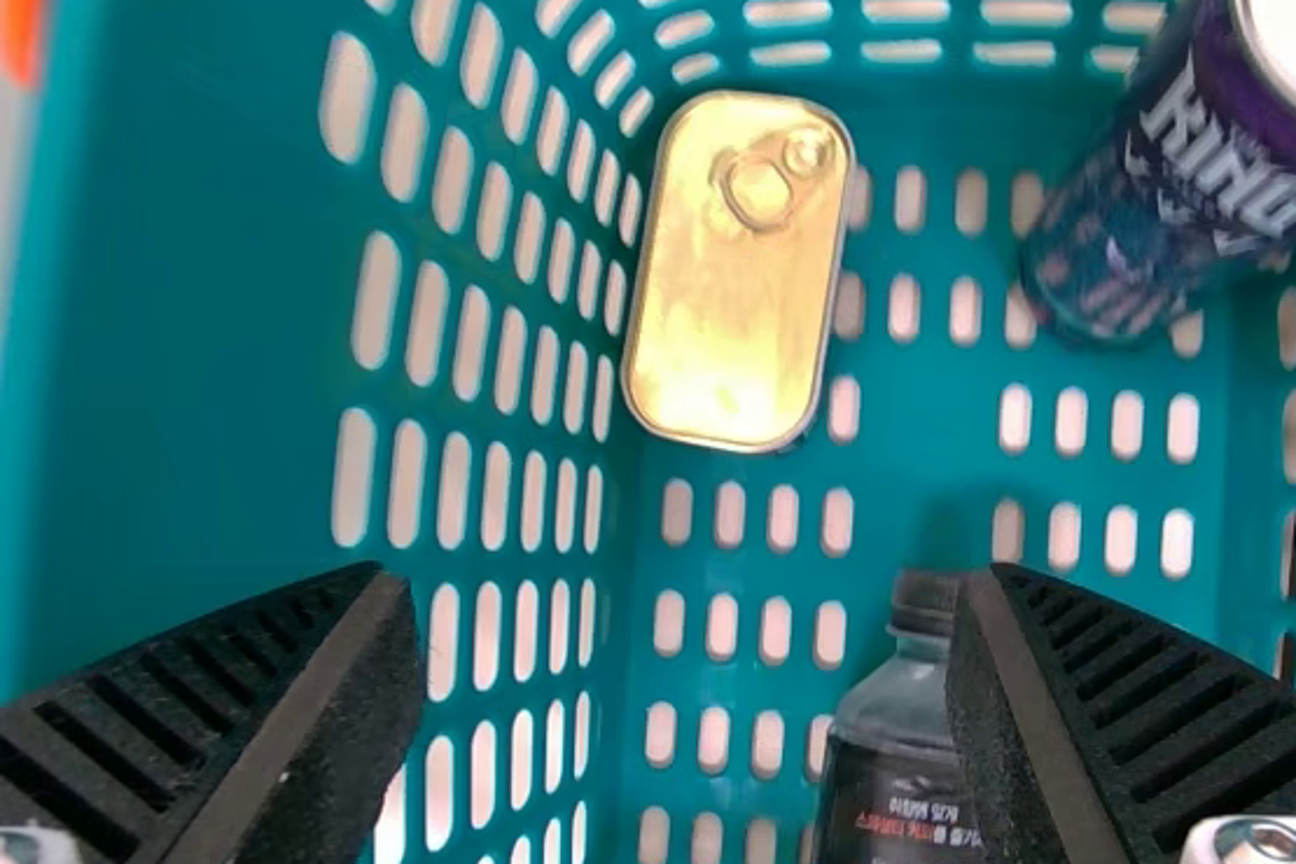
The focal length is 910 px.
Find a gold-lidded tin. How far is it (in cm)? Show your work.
Location: (729, 328)
Edges: (710, 444), (765, 96)
Size in pixels = sqrt((765 - 710)**2 + (444 - 96)**2) = 352 px
True size ~ 10.4 cm
Distance = focal length * true size / size in pixels = 910 * 10.4 / 352 = 26.9 cm
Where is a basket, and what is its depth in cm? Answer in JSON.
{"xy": [330, 246], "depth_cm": 15.9}
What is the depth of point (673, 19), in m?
0.263
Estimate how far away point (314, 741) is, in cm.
8.7
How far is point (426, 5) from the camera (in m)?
0.180
